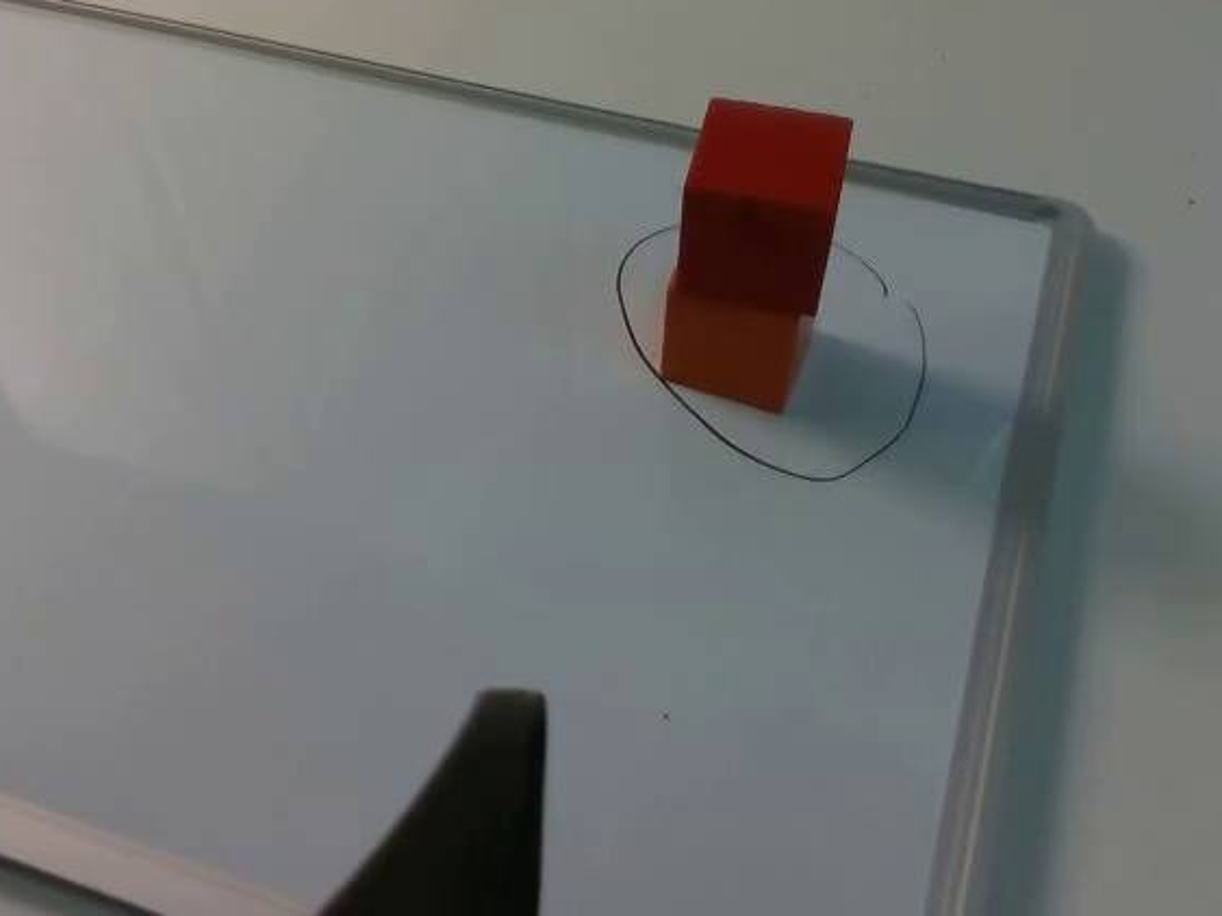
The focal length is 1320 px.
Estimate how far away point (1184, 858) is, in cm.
39.5
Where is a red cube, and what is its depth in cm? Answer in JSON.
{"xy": [762, 189], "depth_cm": 42.5}
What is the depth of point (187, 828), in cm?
39.6
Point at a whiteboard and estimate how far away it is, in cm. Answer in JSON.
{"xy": [309, 443], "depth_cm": 49.2}
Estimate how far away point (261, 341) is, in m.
0.527
